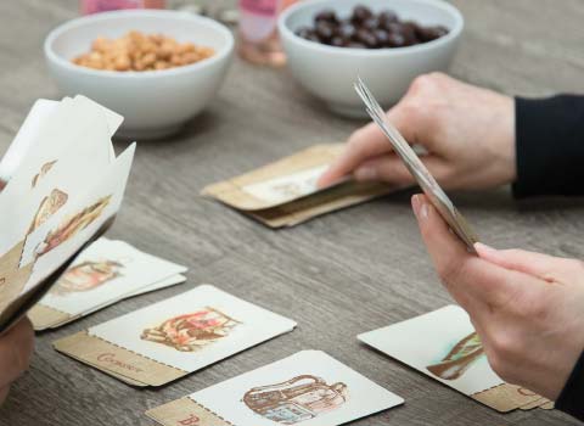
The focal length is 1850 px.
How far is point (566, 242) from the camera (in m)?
0.932
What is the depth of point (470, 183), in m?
0.969
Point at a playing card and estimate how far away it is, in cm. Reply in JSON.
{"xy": [174, 336], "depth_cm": 84.0}
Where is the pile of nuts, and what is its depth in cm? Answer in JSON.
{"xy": [368, 29], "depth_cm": 108.0}
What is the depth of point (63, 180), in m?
0.789
